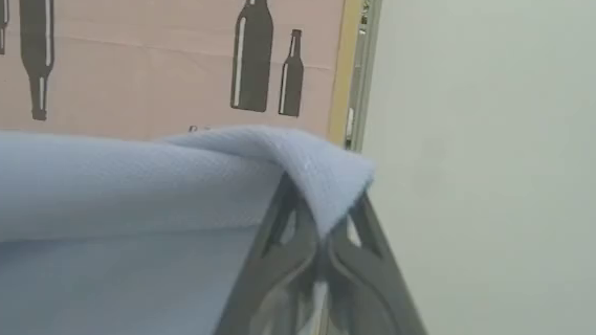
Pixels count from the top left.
* **camera-to-spot at pixel 506,229 distance:** 32.9 inches.
* **less depth (the spot at pixel 416,13 vs the spot at pixel 533,259):** The spot at pixel 416,13.
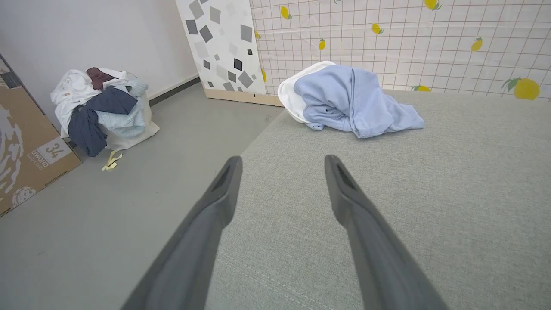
* **camera-to-white label at 48,151 distance:** 39.4 inches.
* **less depth (the spot at pixel 442,128 vs the spot at pixel 64,186):** The spot at pixel 442,128.
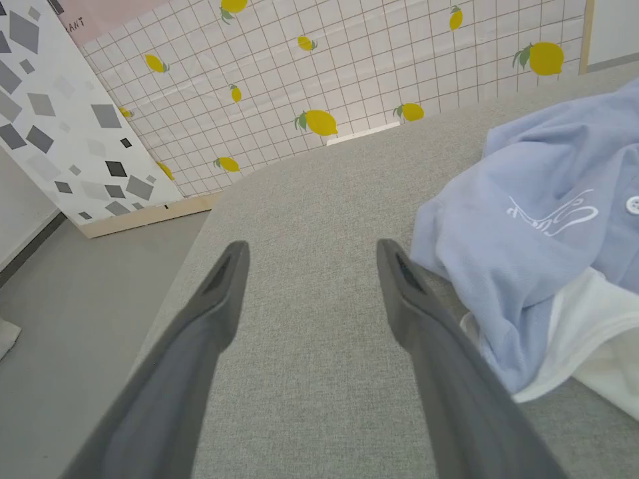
* **camera-to-spot at pixel 154,241 distance:** 45.7 inches.
* **less depth (the spot at pixel 256,332 vs the spot at pixel 46,249):** The spot at pixel 256,332.
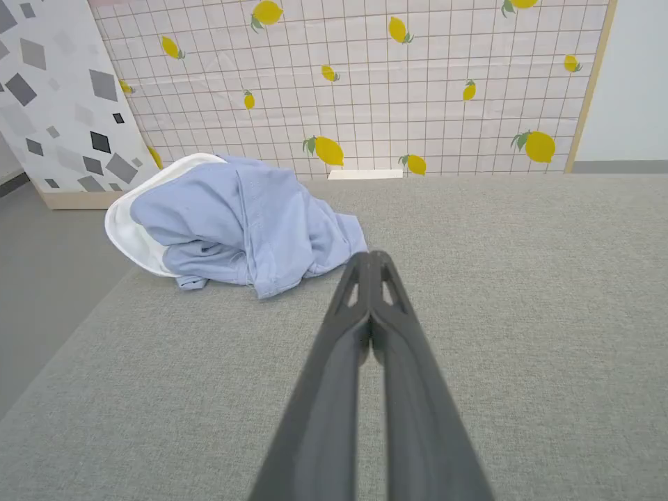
* **camera-to-light blue garment at 240,215 distance:** 12.8 inches.
* **less depth (the spot at pixel 69,192 vs the spot at pixel 591,346):** The spot at pixel 591,346.
